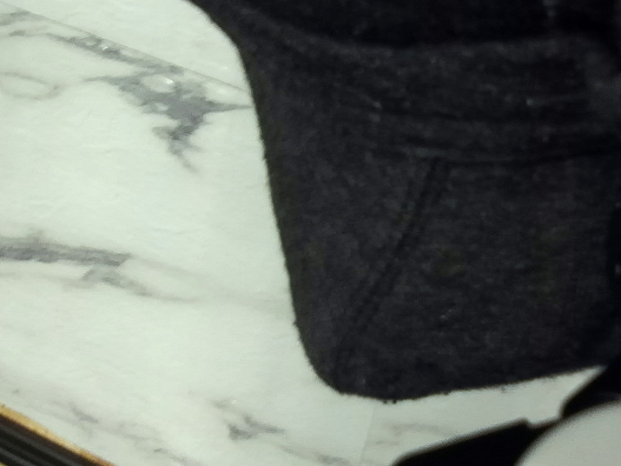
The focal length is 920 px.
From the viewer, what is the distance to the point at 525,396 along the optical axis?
45.9cm

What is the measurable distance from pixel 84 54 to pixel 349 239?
14.66 inches

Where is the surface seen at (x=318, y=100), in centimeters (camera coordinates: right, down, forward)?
(0.2, -2.4, 16.4)

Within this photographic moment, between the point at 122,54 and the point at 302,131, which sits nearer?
the point at 302,131

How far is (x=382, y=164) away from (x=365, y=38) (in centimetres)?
2.3

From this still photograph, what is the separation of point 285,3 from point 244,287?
1.194 feet

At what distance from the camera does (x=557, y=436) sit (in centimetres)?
7.8

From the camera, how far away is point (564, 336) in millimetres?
172

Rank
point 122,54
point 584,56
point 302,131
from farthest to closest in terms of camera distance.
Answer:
point 122,54, point 302,131, point 584,56

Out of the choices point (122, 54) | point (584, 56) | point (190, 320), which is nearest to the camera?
point (584, 56)

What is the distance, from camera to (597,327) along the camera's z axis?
0.554 feet

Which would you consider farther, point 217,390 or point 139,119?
point 217,390

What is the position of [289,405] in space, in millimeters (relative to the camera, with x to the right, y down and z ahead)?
(-11, 98, 530)

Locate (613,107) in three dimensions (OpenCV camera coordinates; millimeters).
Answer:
(42, -18, 124)

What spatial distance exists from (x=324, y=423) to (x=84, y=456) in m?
0.19

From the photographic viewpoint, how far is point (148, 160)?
0.52 metres

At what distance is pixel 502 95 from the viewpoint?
5.67 inches

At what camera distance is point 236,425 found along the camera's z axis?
1.815ft

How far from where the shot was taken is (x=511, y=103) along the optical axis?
0.14 metres

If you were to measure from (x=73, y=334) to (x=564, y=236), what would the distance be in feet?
1.55

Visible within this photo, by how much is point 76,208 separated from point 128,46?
0.11 m

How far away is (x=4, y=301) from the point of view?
603 mm

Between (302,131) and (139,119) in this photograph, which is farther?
(139,119)
